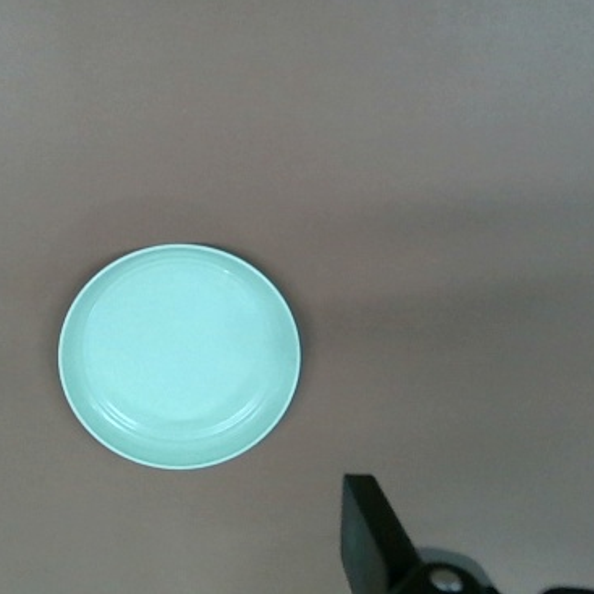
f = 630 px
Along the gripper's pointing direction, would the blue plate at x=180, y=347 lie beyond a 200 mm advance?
yes
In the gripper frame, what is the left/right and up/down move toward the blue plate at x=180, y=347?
left by 6 mm; down by 57 mm
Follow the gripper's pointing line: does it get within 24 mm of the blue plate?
no
